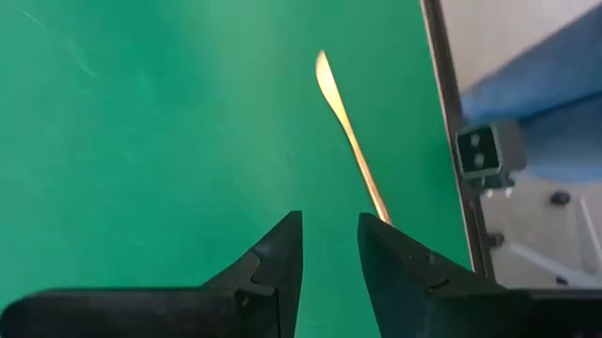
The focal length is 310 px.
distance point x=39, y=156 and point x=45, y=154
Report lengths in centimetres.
0.4 cm
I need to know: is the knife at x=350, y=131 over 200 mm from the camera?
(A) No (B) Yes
B
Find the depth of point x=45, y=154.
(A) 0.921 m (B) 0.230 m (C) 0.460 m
B
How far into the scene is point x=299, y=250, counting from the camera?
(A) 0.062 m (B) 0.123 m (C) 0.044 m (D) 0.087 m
D
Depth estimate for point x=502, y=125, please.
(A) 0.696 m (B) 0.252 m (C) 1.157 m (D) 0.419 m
B
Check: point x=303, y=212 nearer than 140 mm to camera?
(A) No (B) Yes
A
